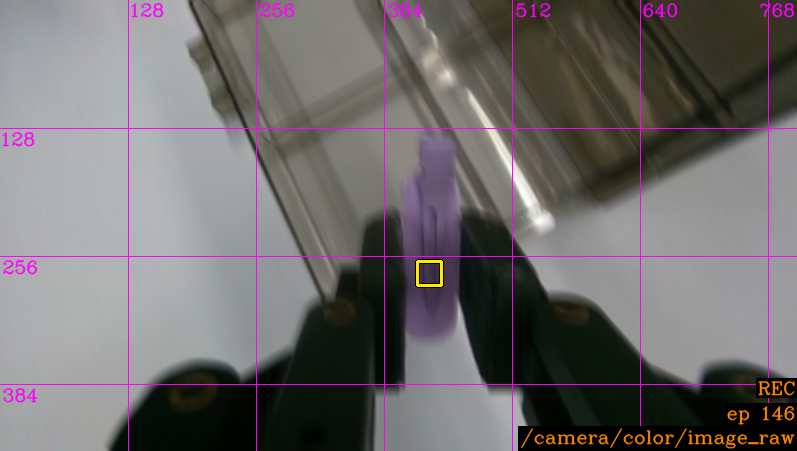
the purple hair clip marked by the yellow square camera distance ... 9 cm
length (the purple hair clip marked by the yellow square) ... 5 cm
